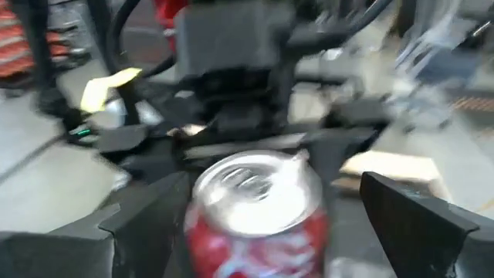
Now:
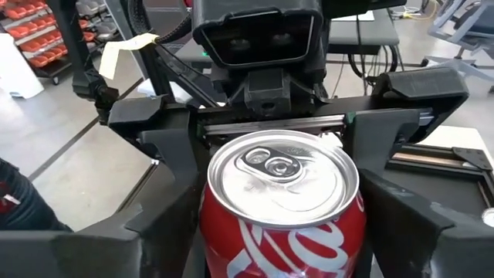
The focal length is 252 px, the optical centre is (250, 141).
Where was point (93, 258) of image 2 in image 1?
on the gripper
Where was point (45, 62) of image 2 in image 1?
[7, 73]
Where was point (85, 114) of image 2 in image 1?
[47, 131]
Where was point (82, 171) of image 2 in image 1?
[36, 192]
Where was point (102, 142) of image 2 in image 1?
[63, 161]
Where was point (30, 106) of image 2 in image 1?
out of view
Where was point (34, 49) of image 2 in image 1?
out of view
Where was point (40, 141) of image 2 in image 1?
out of view
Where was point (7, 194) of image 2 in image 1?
out of view
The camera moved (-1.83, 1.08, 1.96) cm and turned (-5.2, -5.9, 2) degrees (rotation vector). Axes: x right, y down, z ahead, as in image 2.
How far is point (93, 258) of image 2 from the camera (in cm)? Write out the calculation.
Same point in image 1: it moves with the camera, so can't triangulate
Depth by eye: about 4.7 cm
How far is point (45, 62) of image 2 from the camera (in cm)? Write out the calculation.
Same point in image 1: (7, 73)
Lens distortion: small
Corrected for the turn = (7, 73) rotated by (5.2, 5.9, -2) degrees = (45, 63)
Parallax in y = 63 - 62 = 1 px, too small to triangulate
Depth by eye: about 291.0 cm
